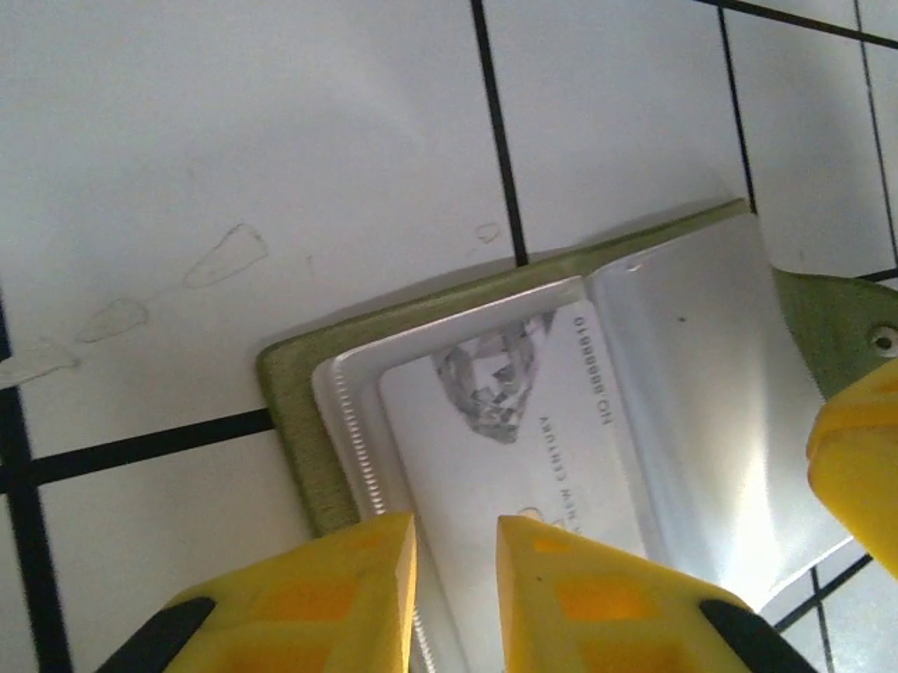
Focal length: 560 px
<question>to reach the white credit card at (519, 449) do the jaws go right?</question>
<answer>Yes</answer>
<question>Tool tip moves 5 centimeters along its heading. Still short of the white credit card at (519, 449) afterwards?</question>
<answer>No</answer>
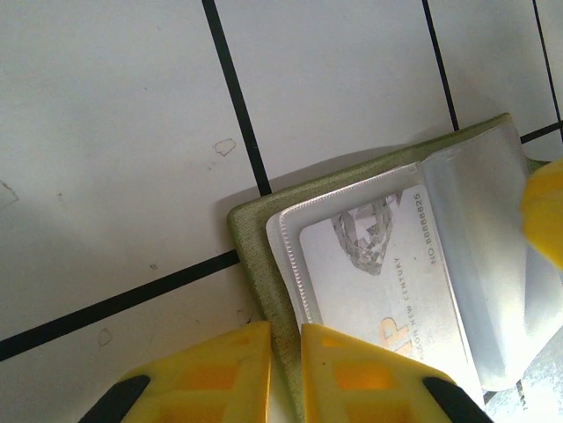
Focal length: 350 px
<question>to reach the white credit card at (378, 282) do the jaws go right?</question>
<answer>Yes</answer>
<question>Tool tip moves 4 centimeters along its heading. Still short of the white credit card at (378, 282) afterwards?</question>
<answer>No</answer>
